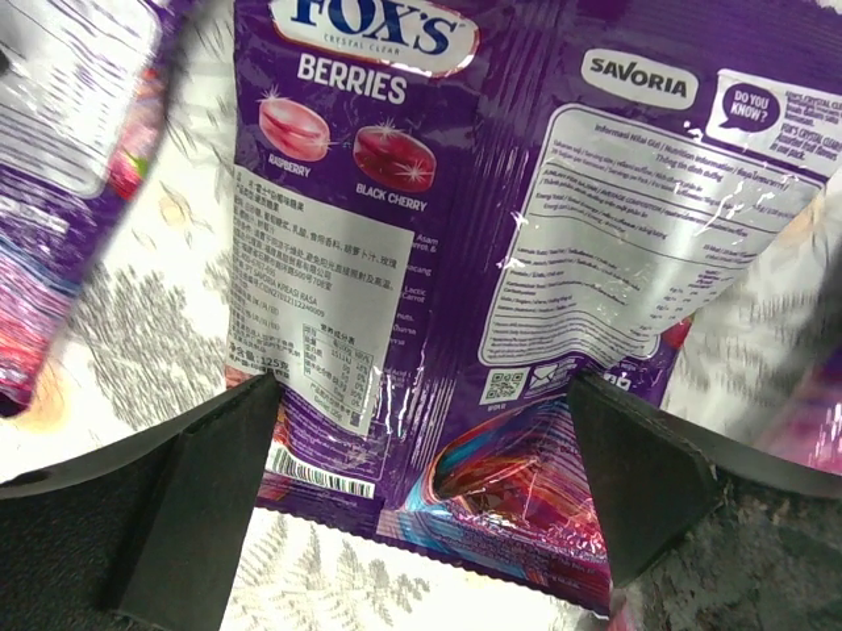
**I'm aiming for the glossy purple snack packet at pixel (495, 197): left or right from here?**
Right

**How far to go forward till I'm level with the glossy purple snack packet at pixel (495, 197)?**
About 0.6 cm

